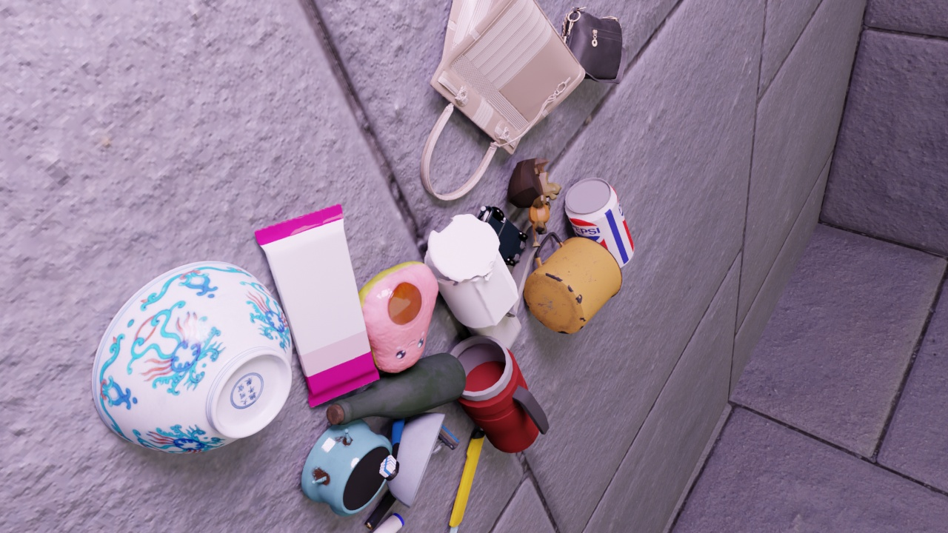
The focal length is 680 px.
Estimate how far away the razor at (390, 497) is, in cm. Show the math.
Edges: (453, 434), (364, 525)
Real span parallel to the image plane: about 15.1 cm
Span in pixels = sqrt((453 - 364)^2 + (525 - 434)^2) = 127 px
Distance = focal length * real span / span in pixels = 680 * 15.1 / 127 = 80.9 cm
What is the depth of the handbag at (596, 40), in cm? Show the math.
Edges: (592, 15), (592, 80)
Real span parallel to the image plane: about 7.6 cm
Span in pixels = 80 - 15 = 65 px
Distance = focal length * real span / span in pixels = 680 * 7.6 / 65 = 79.5 cm
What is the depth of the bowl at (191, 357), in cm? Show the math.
Edges: (95, 354), (292, 354)
Real span parallel to the image plane: about 13.9 cm
Span in pixels = 292 - 95 = 197 px
Distance = focal length * real span / span in pixels = 680 * 13.9 / 197 = 48.0 cm
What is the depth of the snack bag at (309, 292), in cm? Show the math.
Edges: (295, 217), (351, 391)
Real span parallel to the image plane: about 15.5 cm
Span in pixels = sqrt((351 - 295)^2 + (391 - 217)^2) = 183 px
Distance = focal length * real span / span in pixels = 680 * 15.5 / 183 = 57.6 cm
